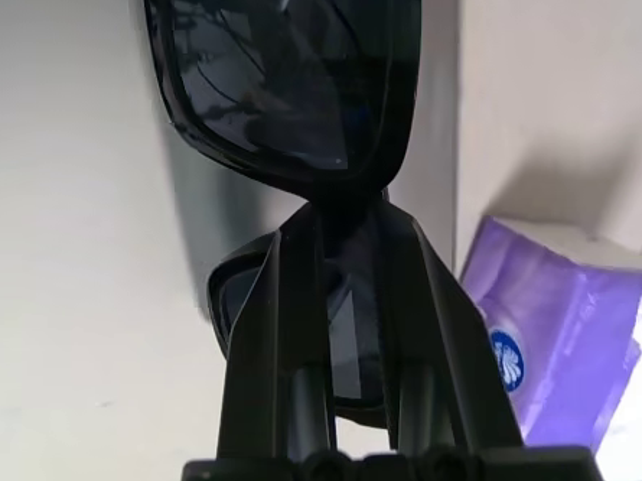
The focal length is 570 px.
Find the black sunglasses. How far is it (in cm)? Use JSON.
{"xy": [286, 35], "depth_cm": 11.4}
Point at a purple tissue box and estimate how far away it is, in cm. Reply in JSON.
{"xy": [557, 337], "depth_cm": 24.5}
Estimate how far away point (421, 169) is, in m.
0.237
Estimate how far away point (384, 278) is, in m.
0.102
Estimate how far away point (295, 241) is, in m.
0.113
